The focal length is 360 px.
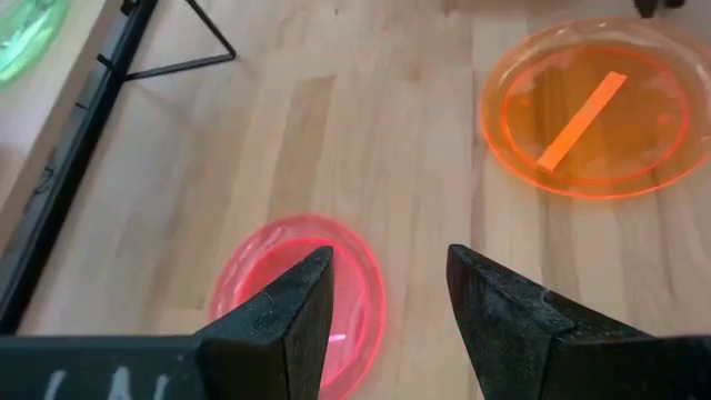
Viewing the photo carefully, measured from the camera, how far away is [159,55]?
0.51 meters

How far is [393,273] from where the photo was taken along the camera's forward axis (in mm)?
277

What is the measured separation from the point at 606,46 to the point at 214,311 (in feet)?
1.30

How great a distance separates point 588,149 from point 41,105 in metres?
0.41

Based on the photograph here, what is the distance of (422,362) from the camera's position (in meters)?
0.25

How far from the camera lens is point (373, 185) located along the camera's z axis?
1.025 feet

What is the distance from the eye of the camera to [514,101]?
0.30 metres

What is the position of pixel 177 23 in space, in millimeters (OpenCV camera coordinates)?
(-265, -263, 522)

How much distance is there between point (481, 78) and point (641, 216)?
163mm

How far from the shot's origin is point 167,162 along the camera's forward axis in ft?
1.37

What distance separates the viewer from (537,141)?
27.7 cm

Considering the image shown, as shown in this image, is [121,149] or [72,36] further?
[121,149]

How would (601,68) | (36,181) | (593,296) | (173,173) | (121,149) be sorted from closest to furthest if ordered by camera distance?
(593,296) < (36,181) < (601,68) < (173,173) < (121,149)

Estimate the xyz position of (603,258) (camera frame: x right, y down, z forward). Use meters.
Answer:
(0.161, 0.036, 0.233)

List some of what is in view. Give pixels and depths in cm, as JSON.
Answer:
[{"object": "pink plate", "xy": [349, 291], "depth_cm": 28.3}]

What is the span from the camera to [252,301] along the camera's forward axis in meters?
0.07

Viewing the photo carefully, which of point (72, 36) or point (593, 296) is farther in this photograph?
point (72, 36)

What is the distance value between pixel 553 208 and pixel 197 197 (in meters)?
0.34
